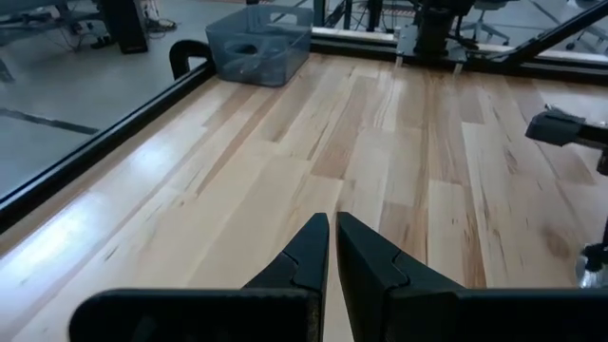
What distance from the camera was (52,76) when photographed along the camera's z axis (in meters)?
2.705

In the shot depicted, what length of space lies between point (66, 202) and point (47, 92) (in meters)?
2.924

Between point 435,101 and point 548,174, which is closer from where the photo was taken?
point 548,174

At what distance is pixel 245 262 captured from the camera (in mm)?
252

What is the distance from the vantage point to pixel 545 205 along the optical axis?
12.02 inches

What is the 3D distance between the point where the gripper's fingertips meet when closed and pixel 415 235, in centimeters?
19.2

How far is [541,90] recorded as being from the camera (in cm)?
51.3

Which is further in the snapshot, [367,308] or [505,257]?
[505,257]

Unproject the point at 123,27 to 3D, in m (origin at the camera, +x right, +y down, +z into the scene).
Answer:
(-1.842, -1.486, 3.081)

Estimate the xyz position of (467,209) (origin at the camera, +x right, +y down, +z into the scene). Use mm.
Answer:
(159, 35, 301)

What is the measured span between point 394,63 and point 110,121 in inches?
85.86

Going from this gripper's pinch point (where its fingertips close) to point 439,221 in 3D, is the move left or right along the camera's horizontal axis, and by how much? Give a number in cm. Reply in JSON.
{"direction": "right", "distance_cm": 11.5}

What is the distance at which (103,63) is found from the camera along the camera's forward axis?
2.959m

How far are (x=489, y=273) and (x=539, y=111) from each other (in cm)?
34.1

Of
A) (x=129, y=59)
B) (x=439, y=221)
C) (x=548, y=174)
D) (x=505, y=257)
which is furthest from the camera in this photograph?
(x=129, y=59)

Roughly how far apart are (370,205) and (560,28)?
48.9cm

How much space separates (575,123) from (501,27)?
384.7cm

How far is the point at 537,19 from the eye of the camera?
3409 mm

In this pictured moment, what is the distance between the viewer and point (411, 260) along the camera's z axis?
7.0cm

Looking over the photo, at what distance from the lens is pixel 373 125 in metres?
0.420

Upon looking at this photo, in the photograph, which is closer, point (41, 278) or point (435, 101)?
point (41, 278)

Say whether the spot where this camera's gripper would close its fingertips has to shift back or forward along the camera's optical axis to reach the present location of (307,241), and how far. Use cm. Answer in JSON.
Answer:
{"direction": "back", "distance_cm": 3.0}

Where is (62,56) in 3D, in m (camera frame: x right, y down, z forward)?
(-2.456, -1.183, 3.065)

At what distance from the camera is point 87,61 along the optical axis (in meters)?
2.995

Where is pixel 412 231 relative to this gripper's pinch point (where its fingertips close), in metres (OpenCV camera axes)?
(0.087, 0.033, 0.169)

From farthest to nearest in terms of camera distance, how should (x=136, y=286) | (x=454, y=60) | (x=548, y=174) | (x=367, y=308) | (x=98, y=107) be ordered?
(x=98, y=107)
(x=454, y=60)
(x=548, y=174)
(x=136, y=286)
(x=367, y=308)

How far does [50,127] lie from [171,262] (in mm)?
2451
